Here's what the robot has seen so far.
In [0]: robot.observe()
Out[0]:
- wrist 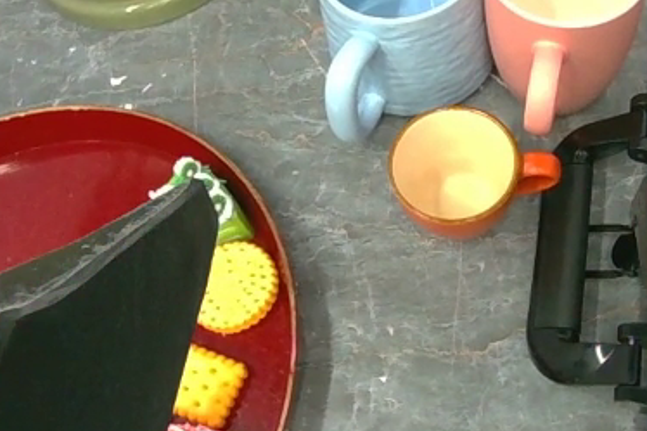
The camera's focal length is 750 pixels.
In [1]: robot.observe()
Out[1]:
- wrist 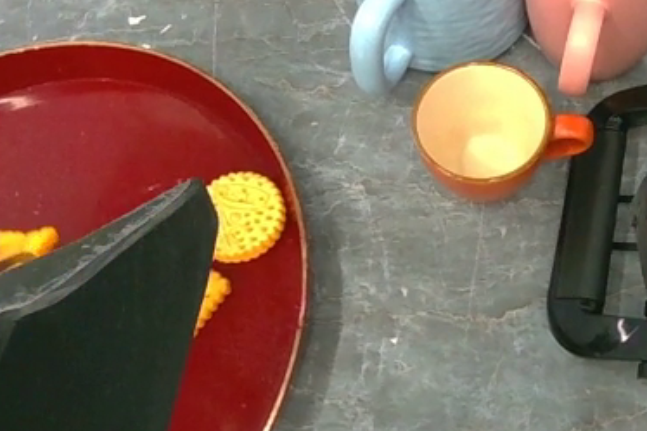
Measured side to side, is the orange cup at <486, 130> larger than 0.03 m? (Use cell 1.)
yes
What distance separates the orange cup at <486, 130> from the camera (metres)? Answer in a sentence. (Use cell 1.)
Measured from the camera, the orange cup at <486, 130> is 0.349 m away.
